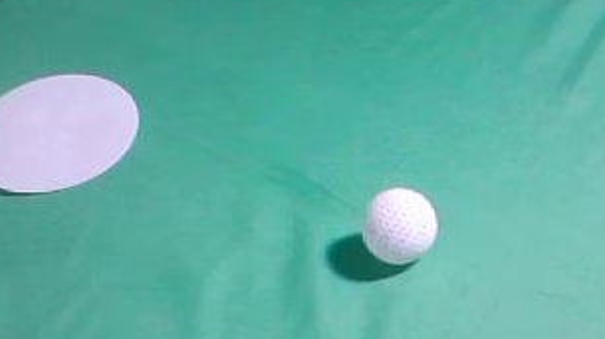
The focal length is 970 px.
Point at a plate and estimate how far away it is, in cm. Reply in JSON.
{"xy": [56, 131], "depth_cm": 68.9}
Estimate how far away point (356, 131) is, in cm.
63.8
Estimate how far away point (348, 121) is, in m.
0.647
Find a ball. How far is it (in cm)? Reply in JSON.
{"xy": [399, 225], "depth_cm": 51.1}
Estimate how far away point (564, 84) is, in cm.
63.1
